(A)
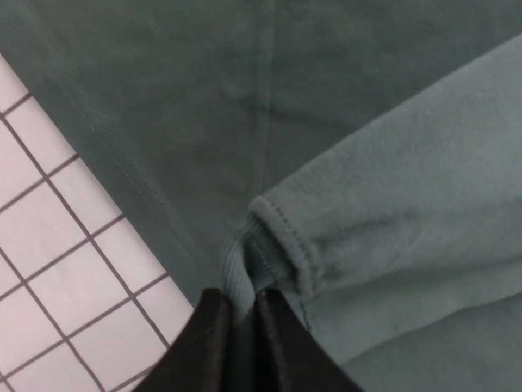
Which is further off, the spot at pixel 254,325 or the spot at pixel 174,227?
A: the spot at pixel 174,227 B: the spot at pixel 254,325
A

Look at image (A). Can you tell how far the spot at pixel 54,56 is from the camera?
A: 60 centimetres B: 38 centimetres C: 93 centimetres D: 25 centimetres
D

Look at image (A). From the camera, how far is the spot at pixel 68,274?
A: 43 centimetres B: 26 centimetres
B

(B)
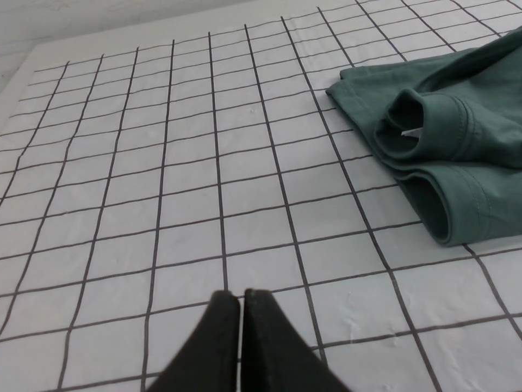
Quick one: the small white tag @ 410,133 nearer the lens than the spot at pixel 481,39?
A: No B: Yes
B

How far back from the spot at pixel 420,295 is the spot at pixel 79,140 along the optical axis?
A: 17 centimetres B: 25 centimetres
A

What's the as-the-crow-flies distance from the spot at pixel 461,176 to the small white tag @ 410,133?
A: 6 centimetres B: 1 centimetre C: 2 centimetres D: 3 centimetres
A

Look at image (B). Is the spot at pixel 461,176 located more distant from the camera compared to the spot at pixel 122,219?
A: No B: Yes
A

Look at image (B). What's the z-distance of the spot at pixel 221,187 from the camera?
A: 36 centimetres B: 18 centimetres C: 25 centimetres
A

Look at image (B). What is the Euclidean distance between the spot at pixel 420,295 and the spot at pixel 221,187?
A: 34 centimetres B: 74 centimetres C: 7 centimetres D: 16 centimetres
D

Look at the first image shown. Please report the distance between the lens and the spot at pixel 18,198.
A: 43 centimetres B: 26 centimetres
B

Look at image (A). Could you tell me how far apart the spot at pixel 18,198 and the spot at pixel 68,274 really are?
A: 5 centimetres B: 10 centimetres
A

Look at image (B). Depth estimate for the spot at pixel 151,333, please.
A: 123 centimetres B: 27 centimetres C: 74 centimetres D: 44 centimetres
B

